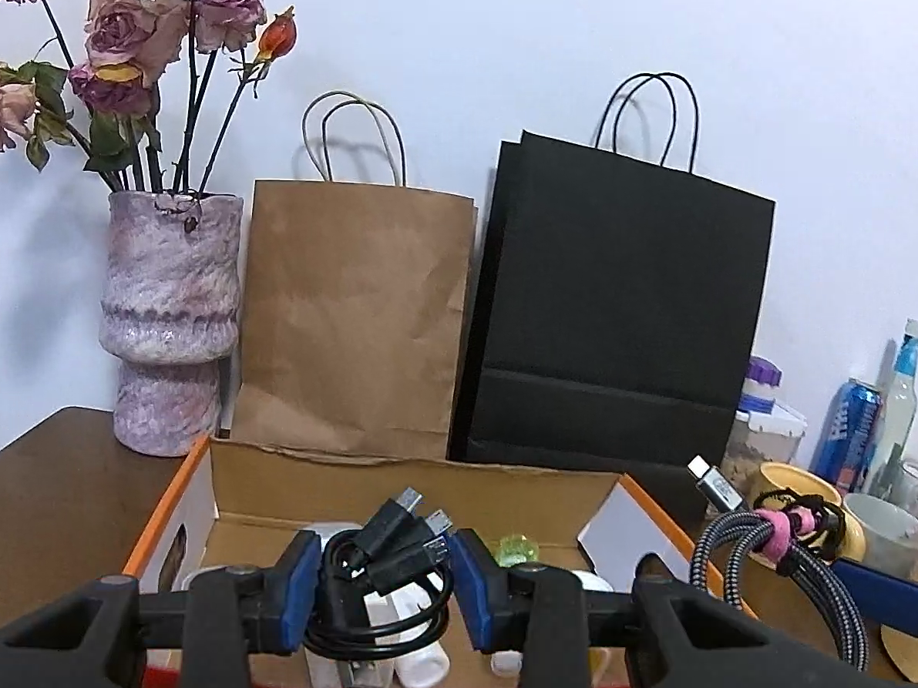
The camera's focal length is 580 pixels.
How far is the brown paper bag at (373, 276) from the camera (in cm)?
54.0
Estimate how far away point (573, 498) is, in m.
0.44
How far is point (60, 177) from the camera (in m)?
0.53
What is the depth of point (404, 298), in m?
0.50
